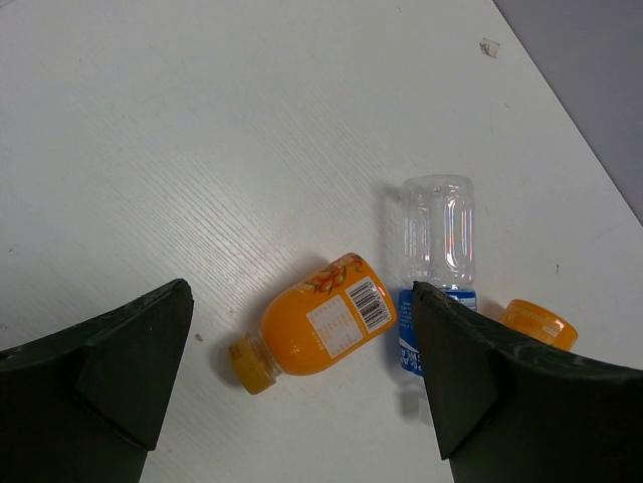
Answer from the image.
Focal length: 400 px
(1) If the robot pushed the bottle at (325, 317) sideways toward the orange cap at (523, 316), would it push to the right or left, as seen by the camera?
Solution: right
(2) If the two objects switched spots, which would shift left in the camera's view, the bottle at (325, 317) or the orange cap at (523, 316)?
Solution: the orange cap
